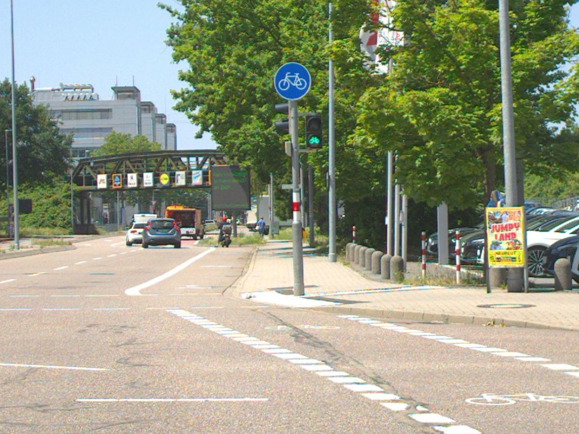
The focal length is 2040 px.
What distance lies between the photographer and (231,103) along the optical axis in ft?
221

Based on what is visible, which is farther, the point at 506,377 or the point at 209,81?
the point at 209,81

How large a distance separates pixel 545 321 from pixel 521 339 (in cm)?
305

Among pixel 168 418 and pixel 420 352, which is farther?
pixel 420 352

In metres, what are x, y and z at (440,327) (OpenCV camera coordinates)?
(1.77, 1.29, 24.01)

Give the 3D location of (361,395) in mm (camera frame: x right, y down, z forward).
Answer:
(541, 1328, 15242)

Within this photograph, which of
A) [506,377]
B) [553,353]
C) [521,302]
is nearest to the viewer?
[506,377]

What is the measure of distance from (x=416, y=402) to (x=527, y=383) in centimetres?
172

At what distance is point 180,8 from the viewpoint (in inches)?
2626

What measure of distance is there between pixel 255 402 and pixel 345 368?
301cm

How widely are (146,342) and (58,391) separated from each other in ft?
19.8

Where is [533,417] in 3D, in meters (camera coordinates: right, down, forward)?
(1.65, 1.35, 13.83)

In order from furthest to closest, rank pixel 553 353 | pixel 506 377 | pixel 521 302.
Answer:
pixel 521 302 → pixel 553 353 → pixel 506 377

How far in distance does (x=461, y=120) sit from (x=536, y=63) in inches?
68.1

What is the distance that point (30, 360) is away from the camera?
19.0 m

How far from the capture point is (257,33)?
6600cm

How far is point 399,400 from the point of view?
14.9 m

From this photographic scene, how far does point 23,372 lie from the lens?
17552mm

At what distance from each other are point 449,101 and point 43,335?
1115cm

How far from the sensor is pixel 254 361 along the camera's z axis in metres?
18.7

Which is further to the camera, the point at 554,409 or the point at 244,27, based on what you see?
the point at 244,27

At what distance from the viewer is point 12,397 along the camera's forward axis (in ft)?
49.9

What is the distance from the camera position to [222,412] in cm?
1414
